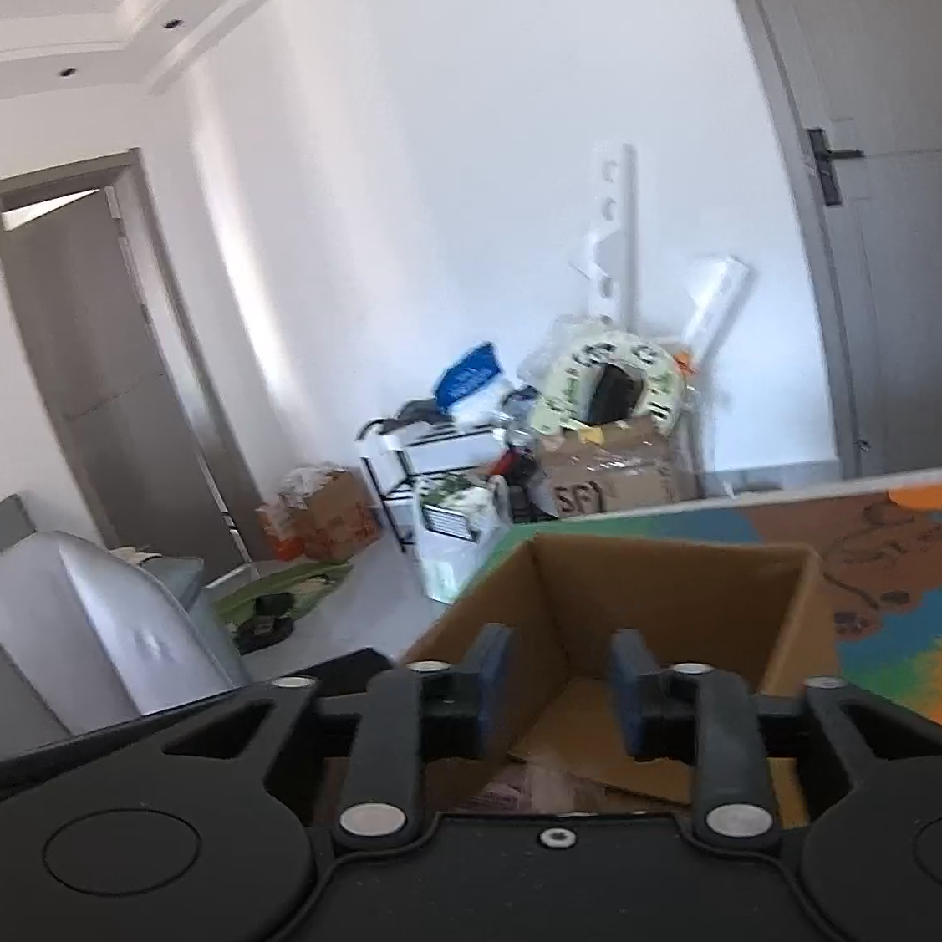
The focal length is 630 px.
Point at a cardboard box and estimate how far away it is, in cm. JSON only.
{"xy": [338, 522], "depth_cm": 245.3}
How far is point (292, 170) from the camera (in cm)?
200.5
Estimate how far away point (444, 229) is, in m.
1.942
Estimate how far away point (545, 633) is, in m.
0.339
